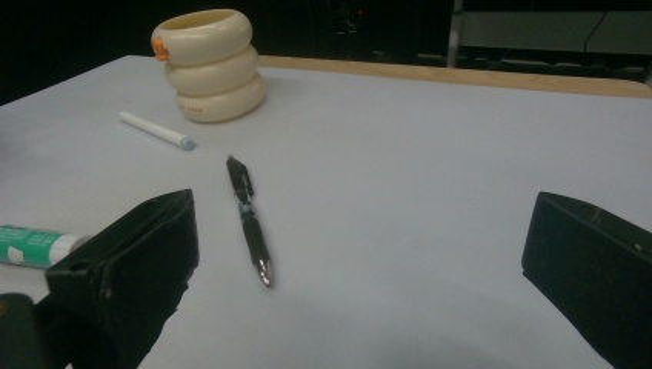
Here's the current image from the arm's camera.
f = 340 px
Answer this for the image: the spot at pixel x=114, y=192 closer to the camera than the spot at pixel x=406, y=297? Format: JSON
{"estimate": false}
How far does the spot at pixel x=225, y=319 sit from the spot at pixel x=408, y=279? Use millimeters. Format: JSON
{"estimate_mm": 106}
How far does the spot at pixel x=225, y=319 lie from the point of view of this shot? Use millimeters. Format: JSON
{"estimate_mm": 185}
Tell me how far into the scene the spot at pixel x=246, y=99 sits, measured from the camera. Use millimeters. Format: JSON
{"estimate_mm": 367}
Give me the range from the camera to the spot at pixel x=392, y=129. Use millimeters. Format: JSON
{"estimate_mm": 320}
